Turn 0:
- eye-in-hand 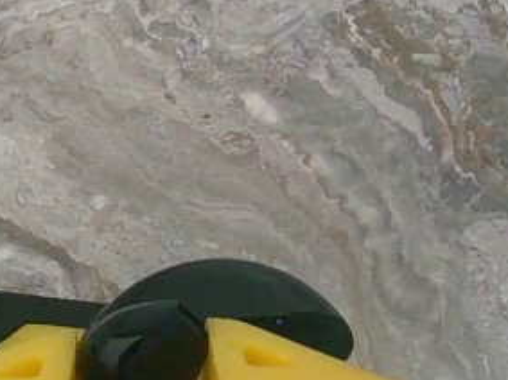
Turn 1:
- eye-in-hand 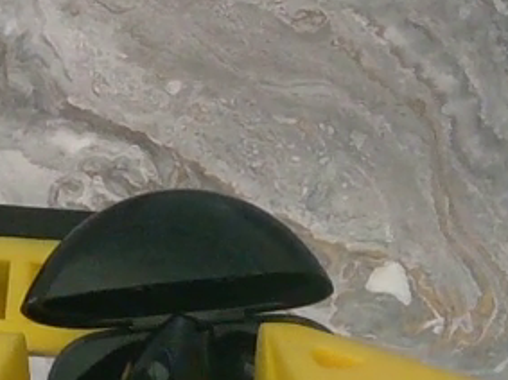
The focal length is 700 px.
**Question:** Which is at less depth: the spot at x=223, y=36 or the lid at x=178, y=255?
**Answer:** The lid at x=178, y=255.

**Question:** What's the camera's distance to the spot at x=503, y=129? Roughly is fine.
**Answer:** Roughly 14 inches.

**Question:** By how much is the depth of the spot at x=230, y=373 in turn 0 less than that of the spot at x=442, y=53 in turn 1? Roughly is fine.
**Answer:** 12 inches.

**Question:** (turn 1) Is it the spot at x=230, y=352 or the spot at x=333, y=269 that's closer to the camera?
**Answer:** The spot at x=230, y=352.

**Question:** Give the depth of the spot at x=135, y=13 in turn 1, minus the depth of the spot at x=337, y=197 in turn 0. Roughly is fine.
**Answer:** 4 inches.

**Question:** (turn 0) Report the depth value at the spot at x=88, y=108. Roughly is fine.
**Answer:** Roughly 19 inches.

